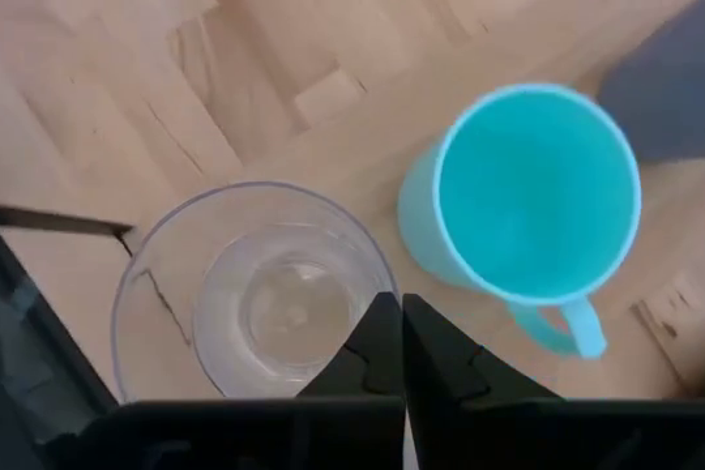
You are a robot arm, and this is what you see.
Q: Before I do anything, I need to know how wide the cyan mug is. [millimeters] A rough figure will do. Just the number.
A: 86
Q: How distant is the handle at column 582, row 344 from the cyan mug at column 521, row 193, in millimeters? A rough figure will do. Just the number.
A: 92
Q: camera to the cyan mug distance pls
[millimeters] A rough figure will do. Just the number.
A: 236
